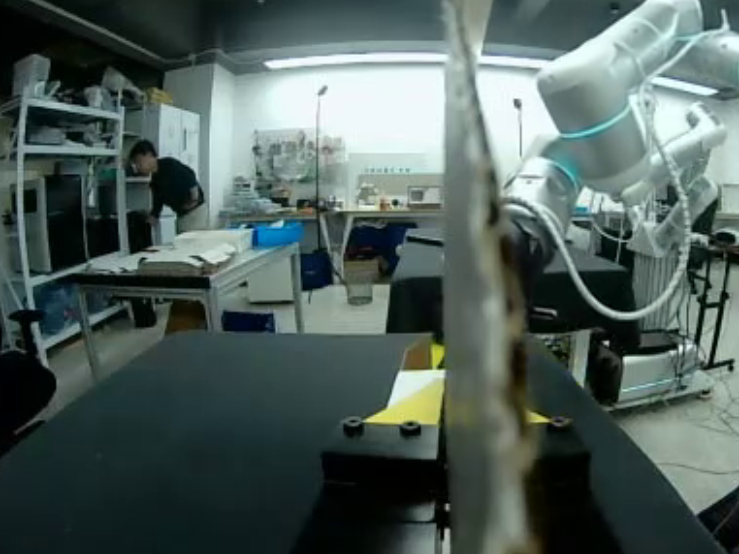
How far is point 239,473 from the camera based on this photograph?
357mm

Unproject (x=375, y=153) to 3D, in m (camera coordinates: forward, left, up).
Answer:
(4.597, -0.041, 1.420)

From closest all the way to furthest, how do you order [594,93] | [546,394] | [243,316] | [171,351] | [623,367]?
[594,93]
[546,394]
[171,351]
[623,367]
[243,316]

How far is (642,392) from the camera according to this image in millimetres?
1389

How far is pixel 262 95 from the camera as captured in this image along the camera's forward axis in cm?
465.8

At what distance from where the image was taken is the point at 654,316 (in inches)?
62.75

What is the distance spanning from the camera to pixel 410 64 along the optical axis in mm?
4430

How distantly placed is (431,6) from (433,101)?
1.16m

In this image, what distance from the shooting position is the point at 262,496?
0.32 metres

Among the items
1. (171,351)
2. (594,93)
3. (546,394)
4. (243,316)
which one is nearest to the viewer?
(594,93)

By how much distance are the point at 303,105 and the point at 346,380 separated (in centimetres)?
471.9

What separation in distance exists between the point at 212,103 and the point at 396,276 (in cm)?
399.2

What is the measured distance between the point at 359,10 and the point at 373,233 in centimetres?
254.2

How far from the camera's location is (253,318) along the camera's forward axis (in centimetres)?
219.3

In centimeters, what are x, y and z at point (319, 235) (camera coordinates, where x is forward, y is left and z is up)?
(430.5, 54.0, 43.2)

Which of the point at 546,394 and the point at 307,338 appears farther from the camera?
the point at 307,338

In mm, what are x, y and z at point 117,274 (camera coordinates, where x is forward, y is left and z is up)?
(1334, 965, -13)

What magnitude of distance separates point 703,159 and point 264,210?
4.12m

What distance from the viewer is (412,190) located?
4476 millimetres

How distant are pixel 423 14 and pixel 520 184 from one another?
4382 mm

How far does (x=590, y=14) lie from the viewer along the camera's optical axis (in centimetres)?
351.8

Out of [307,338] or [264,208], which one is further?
[264,208]

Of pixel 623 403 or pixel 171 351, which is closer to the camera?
pixel 171 351
